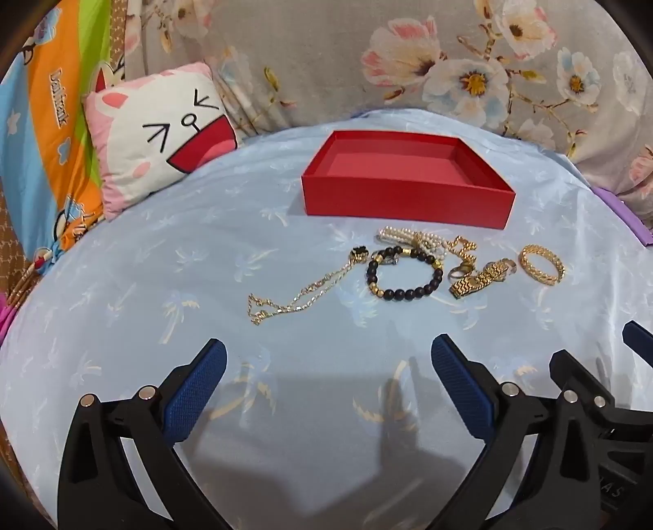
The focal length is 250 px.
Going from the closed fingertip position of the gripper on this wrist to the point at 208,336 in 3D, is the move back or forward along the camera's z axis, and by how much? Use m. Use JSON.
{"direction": "forward", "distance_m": 0.034}

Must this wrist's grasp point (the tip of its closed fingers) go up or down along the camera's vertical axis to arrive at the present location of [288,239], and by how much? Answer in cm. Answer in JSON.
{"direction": "up", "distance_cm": 6.0}

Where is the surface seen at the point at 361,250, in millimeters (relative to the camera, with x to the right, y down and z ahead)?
(31, -12, 218)

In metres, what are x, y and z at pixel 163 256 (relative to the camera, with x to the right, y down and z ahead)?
(-0.189, -0.009, 0.245)

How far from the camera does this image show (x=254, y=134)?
1.971 feet

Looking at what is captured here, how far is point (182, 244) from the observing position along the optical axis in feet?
0.861

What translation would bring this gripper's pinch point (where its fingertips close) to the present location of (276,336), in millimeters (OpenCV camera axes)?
(-34, 15, 34)

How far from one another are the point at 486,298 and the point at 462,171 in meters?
0.294

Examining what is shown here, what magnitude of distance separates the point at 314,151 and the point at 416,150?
196mm

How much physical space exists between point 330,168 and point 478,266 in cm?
28.0

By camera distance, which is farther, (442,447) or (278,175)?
(278,175)

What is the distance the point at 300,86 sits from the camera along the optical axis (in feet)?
1.584

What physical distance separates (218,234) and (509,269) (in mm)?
311

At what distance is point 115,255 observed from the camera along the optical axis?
10.24 inches

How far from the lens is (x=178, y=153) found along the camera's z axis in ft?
1.349

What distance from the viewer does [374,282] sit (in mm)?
190

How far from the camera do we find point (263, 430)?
115mm

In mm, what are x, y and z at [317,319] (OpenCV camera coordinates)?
(-7, 38, 174)

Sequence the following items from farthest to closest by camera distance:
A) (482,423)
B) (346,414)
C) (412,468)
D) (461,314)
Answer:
(461,314)
(346,414)
(412,468)
(482,423)

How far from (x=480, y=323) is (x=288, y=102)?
60.8cm

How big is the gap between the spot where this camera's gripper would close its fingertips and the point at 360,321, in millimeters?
46

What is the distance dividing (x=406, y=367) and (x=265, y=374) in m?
0.087

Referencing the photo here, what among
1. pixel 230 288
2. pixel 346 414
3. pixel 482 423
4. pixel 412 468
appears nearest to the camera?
pixel 482 423

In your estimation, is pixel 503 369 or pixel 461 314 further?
pixel 461 314

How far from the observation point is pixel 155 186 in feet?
1.334

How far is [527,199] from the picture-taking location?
29.7cm

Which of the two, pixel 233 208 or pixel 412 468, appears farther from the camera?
pixel 233 208
